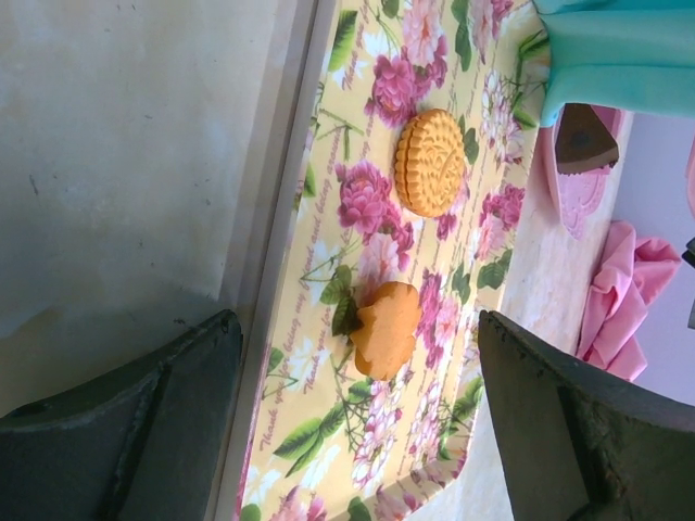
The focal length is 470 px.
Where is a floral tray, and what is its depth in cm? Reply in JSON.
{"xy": [361, 442], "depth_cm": 22.6}
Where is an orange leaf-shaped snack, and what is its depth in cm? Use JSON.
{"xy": [382, 341], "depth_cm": 19.5}
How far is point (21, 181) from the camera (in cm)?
9.9
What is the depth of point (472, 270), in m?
0.300
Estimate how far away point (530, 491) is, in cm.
10.3
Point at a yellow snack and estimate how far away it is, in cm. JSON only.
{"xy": [431, 151], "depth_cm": 20.4}
